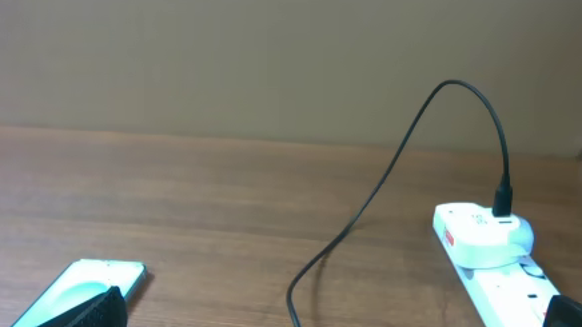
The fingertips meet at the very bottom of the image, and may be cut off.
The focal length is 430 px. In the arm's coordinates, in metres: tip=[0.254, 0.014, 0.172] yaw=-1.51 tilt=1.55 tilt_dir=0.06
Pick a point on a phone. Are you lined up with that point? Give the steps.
Phone: pixel (88, 276)
Spot straight below the gripper: below the picture
Gap right in the picture ≈ -0.203 m
Gap up in the picture ≈ 0.209 m
Picture right, in the arm's axes = (cos(yaw), sin(yaw)) = (cos(-1.51), sin(-1.51)) = (0.061, -0.998)
Picture up, in the arm's axes = (-sin(yaw), cos(yaw)) = (0.998, 0.061)
Move = gap right × picture right + gap up × picture up = -0.203 × (0.061, -0.998) + 0.209 × (0.998, 0.061) = (0.196, 0.215) m
New position = tip + move = (0.254, 0.014) + (0.196, 0.215) = (0.450, 0.229) m
Length of the move = √(0.196² + 0.215²) = 0.291 m
Lined up (within 0.02 m)? 0.291 ≥ 0.02, so no
